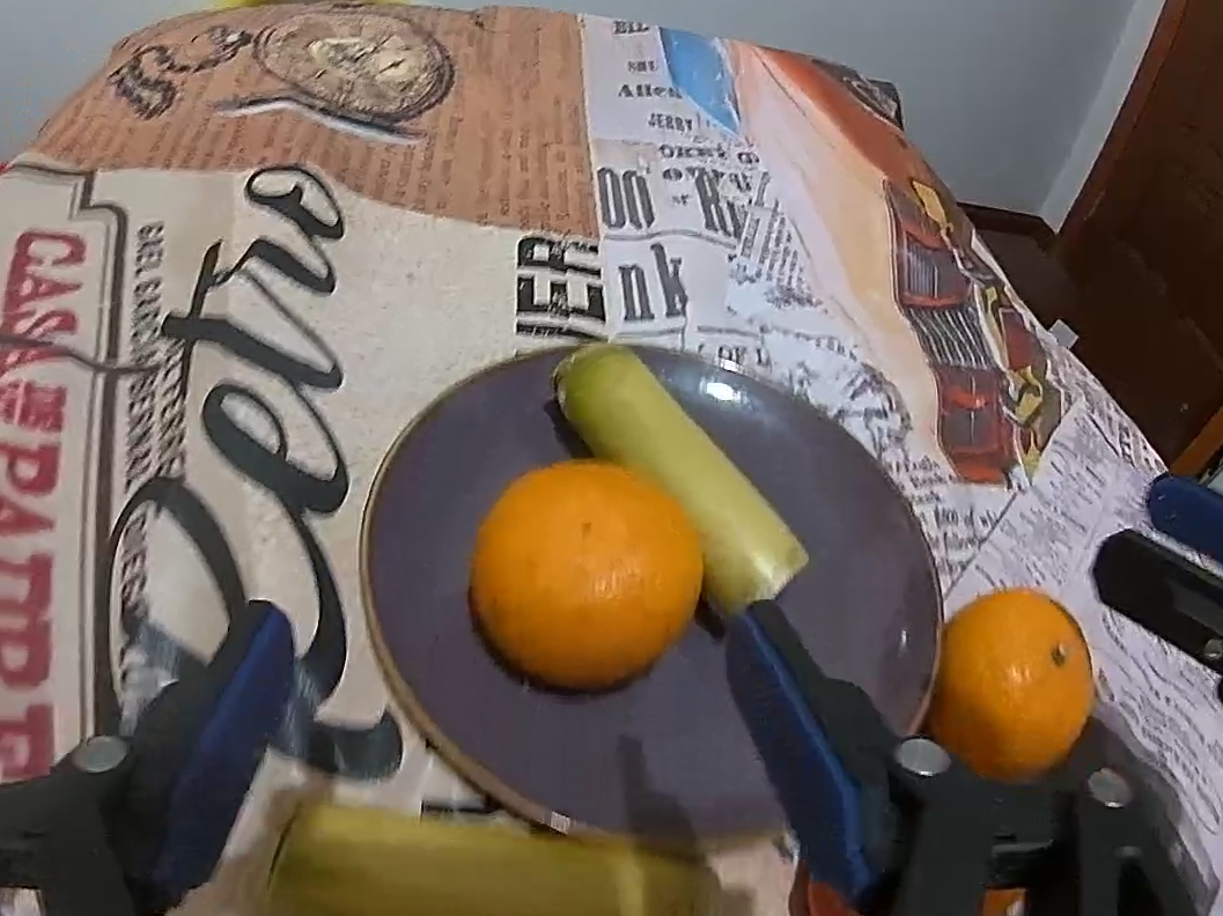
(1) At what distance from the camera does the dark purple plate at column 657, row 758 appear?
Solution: 18.2 centimetres
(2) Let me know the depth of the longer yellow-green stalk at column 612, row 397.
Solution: 23.8 centimetres
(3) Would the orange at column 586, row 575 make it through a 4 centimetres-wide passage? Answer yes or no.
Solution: no
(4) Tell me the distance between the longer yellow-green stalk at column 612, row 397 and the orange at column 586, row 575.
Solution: 8.0 centimetres
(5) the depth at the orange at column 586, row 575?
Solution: 17.5 centimetres
